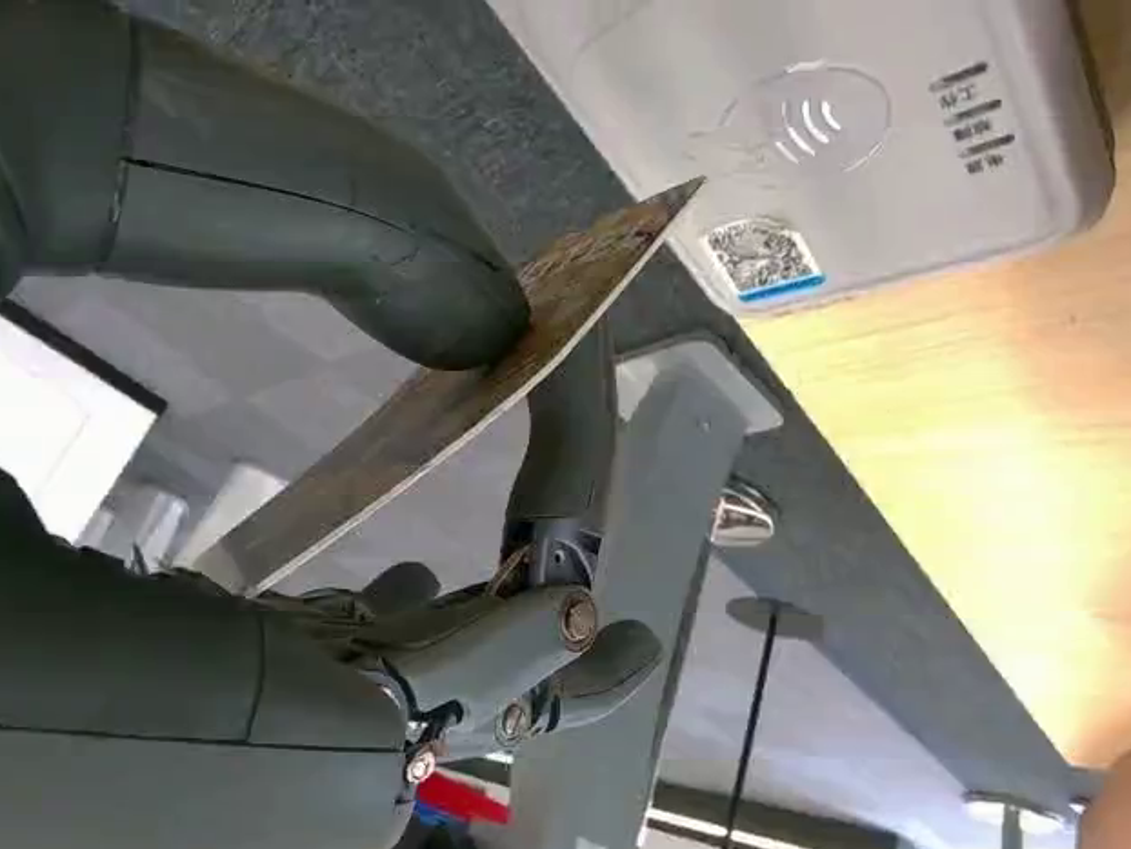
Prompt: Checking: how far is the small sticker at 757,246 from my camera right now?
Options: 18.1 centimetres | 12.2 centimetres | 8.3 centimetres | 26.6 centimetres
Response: 18.1 centimetres

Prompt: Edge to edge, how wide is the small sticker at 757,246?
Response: 2.0 centimetres.

